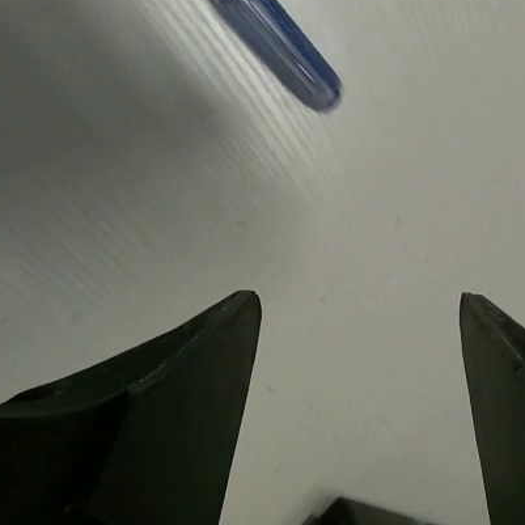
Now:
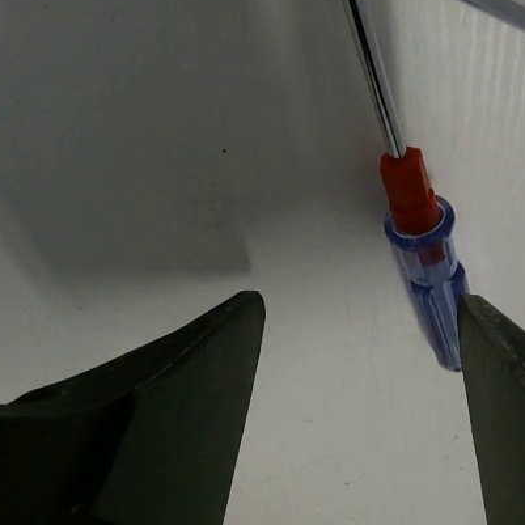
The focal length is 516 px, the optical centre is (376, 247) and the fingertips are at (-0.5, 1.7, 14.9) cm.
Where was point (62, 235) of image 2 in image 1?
out of view
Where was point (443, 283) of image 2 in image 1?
[248, 0]
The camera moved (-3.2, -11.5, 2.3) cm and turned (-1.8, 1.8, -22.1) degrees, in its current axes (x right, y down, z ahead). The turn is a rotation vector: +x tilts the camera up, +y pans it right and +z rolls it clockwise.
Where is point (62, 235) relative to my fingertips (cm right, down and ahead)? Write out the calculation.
Same point in image 1: out of view, so can't triangulate
Depth by eye ≈ 13.7 cm
Right of the camera ≈ -8.5 cm
Down from the camera ≈ -0.3 cm
Offset = (right, down, depth) − fingertips = (-8.5, -0.3, 13.7) − (-0.5, 1.7, 14.9) = (-8.0, -2.0, -1.2) cm
Would the fingertips close on that exact spot? no
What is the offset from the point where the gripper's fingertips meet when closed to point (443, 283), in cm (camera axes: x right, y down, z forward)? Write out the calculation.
Same point in image 1: (248, 0)
Lens distortion: small
With the camera's turn undone = (248, 0) rotated by (1.8, -1.8, 22.1) degrees = (337, -55)
Parallax in y = -55 − 283 = -338 px
Pixels from centre = -55 − 247 = -302 px
Depth = (focal length × move down − pixels from centre × move ahead) ÷ parallax = (516 × (-11.5) − (-302) × 2.3) ÷ (-338) = (-5934 − (-694.6)) ÷ (-338) = -5239.4 ÷ (-338) = 15.5 cm
Right of the camera = (x − centre x) × depth ÷ focal length = (443 − 376) × 15.5 ÷ 516 = 2.0 cm
Down from the camera = (y − centre y) × depth ÷ focal length = (283 − 247) × 15.5 ÷ 516 = 1.1 cm
Offset = (right, down, depth) − fingertips = (2.0, 1.1, 15.5) − (-0.5, 1.7, 14.9) = (2.5, -0.6, 0.6) cm
Would the fingertips close on that exact spot? maybe
